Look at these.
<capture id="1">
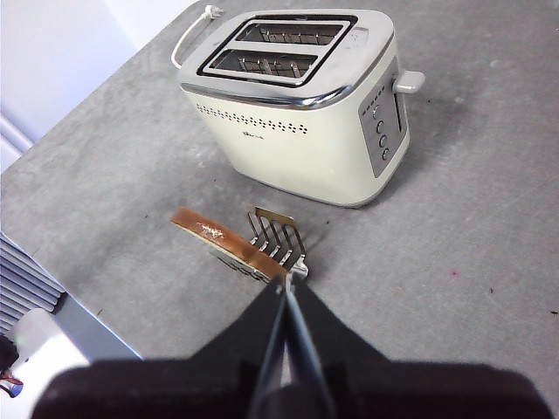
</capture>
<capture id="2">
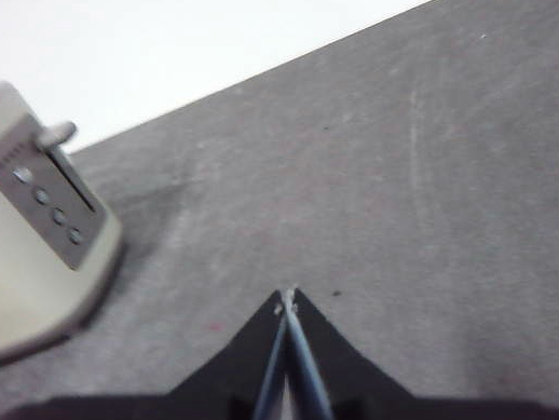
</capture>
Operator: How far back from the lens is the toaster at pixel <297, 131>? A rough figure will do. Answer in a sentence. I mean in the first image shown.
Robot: The toaster at pixel <297, 131> lies at roughly 40 cm from the camera.
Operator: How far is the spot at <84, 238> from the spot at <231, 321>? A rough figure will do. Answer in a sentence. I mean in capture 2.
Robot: The distance of the spot at <84, 238> from the spot at <231, 321> is about 16 cm.
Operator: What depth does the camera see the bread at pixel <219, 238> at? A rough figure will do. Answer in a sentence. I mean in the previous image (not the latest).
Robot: Measured from the camera, the bread at pixel <219, 238> is 35 cm away.
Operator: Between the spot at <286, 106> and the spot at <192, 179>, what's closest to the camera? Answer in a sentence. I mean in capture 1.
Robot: Between the spot at <286, 106> and the spot at <192, 179>, the one closer to the camera is the spot at <286, 106>.
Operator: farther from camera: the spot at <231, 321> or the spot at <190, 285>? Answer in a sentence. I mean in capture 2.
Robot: Looking at the spot at <231, 321> and the spot at <190, 285>, the one further back is the spot at <190, 285>.
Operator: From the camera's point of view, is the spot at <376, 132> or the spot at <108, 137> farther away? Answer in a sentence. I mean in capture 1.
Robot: Checking the spot at <108, 137> against the spot at <376, 132>, the farther from the camera turns out to be the spot at <108, 137>.
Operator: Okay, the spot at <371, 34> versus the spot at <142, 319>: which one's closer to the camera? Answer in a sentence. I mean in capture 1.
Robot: Of the spot at <142, 319> and the spot at <371, 34>, the one nearer the lens is the spot at <371, 34>.
